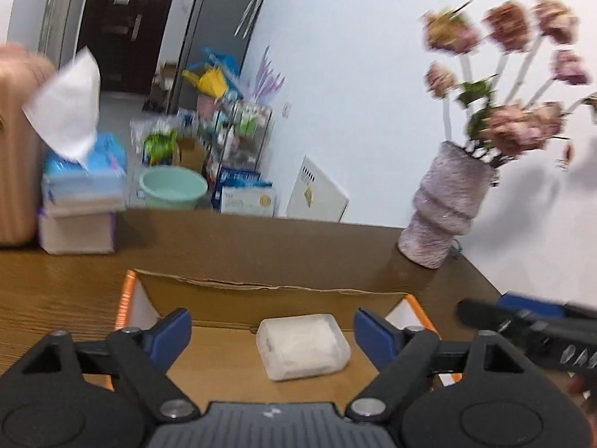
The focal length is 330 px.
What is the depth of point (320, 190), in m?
1.390
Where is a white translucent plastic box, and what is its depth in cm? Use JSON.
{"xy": [303, 346], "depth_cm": 31.5}
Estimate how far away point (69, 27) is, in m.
2.791
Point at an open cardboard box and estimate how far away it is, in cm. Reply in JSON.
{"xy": [267, 292], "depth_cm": 33.5}
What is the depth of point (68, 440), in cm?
4.2
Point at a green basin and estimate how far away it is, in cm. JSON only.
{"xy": [173, 188], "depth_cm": 189.2}
